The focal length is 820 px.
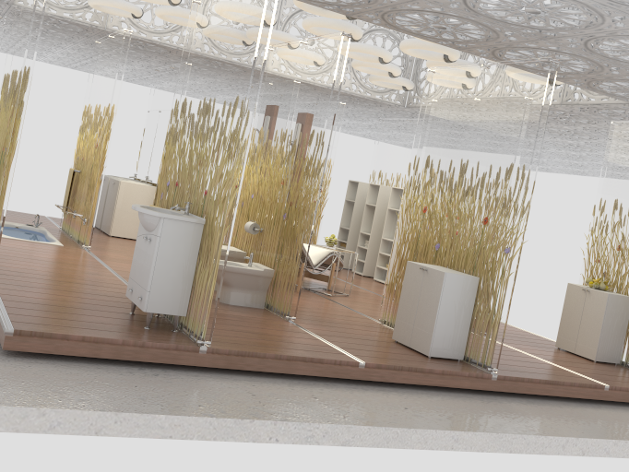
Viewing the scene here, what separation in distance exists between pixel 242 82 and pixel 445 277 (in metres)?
2.43

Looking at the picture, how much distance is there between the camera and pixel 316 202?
7.24m

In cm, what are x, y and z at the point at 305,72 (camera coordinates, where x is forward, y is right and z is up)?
(771, -8, 155)

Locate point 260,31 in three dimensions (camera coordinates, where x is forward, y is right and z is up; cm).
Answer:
(541, -36, 136)

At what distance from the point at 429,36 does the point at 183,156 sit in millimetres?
2650

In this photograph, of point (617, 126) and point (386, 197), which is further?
point (386, 197)

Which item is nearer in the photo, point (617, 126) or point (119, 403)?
point (119, 403)

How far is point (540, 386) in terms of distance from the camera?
6.82 meters

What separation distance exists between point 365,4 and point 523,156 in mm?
1815

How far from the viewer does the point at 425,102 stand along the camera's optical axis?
8084mm

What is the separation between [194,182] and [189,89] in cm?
94

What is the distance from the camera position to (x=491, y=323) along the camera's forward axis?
6728mm

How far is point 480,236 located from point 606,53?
6.15 ft

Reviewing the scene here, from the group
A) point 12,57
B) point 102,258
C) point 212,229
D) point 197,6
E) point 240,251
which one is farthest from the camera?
point 102,258

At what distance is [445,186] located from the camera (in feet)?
24.8

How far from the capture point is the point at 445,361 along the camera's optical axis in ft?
22.4

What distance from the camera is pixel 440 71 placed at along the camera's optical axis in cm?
793

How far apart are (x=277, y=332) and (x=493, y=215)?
2064 mm

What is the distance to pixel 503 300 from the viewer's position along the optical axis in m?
6.64

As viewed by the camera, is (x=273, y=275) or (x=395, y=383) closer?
(x=395, y=383)

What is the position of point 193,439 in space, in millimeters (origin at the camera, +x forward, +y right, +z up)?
(4548, -667, -1117)

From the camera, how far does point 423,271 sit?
23.1 feet

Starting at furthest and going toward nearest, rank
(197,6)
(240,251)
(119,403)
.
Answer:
1. (240,251)
2. (197,6)
3. (119,403)
